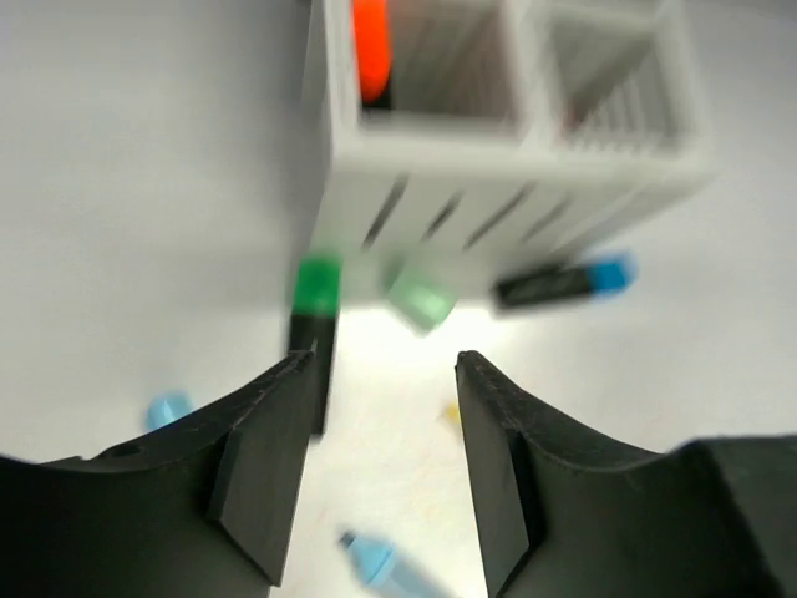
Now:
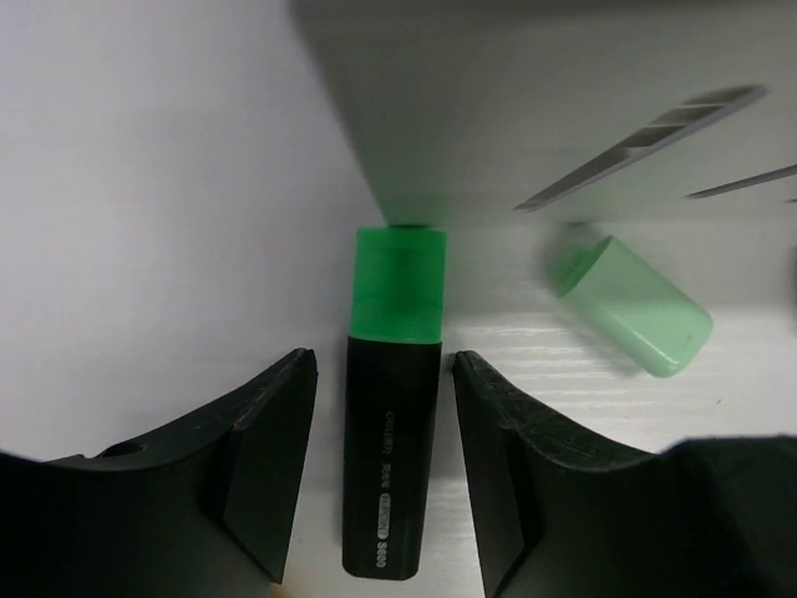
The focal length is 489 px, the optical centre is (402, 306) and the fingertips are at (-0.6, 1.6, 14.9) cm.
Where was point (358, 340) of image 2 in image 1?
[298, 315]
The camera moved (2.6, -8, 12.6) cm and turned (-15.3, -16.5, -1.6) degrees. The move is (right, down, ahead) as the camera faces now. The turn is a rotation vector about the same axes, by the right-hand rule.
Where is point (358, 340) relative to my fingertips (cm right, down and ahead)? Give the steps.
In image 1: (298, 315)
Lens distortion: small
Without the rotation = (298, 315) rotated by (15.3, 16.5, 1.6) degrees = (442, 181)
Parallax in y = 181 − 340 = -159 px
Pixels from centre = 181 − 306 = -125 px
Depth = (focal length × move down − pixels from centre × move ahead) / parallax = (489 × (-8) − (-125) × 12.6) / (-159) = (-3912 − (-1575)) / (-159) = -2337 / (-159) = 14.7 cm
Right of the camera = (x − centre x) × depth / focal length = (358 − 402) × 14.7 / 489 = -1.3 cm
Down from the camera = (y − centre y) × depth / focal length = (340 − 306) × 14.7 / 489 = 1.0 cm
Offset = (right, down, depth) − fingertips = (-1.3, 1.0, 14.7) − (-0.6, 1.6, 14.9) = (-0.7, -0.6, -0.2) cm
Between the fingers? yes
